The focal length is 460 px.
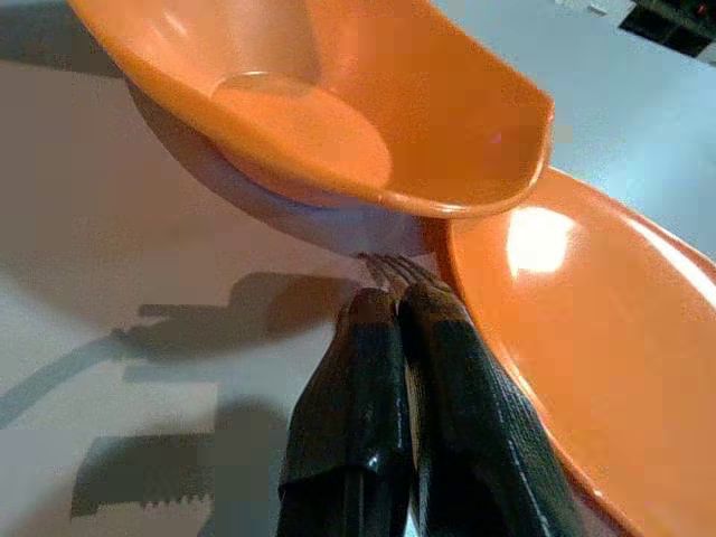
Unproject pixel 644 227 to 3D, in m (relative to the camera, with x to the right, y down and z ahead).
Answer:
(0.165, -0.023, 0.266)

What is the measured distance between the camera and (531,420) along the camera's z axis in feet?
0.214

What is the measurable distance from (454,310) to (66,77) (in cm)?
17.0

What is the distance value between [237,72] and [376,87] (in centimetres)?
6.8

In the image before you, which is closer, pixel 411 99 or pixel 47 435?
pixel 47 435

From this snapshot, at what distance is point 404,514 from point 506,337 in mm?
119

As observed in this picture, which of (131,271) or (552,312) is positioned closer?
(131,271)

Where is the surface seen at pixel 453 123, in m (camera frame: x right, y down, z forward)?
(0.043, -0.068, 0.215)

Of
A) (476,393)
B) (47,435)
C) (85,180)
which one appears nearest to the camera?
(476,393)

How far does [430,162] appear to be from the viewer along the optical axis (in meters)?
0.210

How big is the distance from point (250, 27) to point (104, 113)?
0.068m

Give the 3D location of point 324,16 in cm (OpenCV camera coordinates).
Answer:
(-1.8, -11.6, 20.9)

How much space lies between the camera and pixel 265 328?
0.443 feet

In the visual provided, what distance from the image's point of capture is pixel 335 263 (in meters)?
0.162

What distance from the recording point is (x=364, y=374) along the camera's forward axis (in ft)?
0.221

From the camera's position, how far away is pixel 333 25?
21.2 centimetres

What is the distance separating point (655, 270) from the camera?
246 millimetres

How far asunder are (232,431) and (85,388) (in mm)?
36

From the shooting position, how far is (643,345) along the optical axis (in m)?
0.204

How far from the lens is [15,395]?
0.100m

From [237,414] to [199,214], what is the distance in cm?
7.0

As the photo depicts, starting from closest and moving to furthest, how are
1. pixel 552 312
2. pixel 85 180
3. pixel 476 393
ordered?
1. pixel 476 393
2. pixel 85 180
3. pixel 552 312

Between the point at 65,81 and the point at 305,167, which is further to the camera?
the point at 65,81
